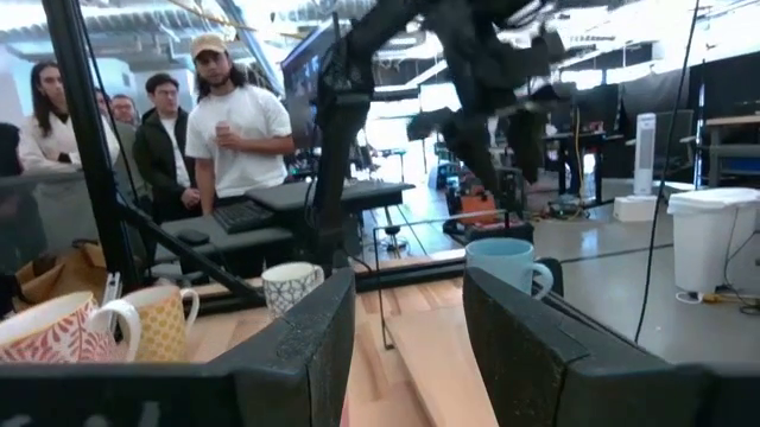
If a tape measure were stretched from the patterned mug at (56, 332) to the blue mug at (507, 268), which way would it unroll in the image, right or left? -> Right
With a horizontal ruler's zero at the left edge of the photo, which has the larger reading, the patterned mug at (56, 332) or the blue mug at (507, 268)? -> The blue mug
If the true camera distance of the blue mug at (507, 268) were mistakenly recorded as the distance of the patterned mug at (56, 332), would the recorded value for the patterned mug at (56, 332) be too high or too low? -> Too high
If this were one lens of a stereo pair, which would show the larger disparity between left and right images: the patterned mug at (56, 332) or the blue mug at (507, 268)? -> The patterned mug
